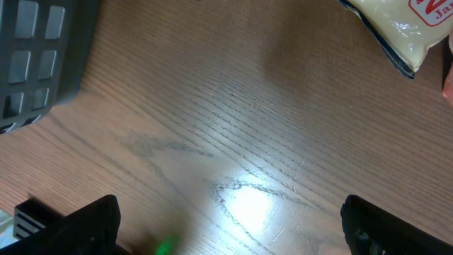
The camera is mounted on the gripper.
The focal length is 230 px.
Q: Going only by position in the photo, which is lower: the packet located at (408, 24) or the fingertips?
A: The fingertips
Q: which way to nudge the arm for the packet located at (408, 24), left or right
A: Right
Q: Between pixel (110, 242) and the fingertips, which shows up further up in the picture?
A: The fingertips
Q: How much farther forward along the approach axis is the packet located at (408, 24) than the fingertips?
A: 7.4 cm
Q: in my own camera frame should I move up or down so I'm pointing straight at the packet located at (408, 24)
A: Up
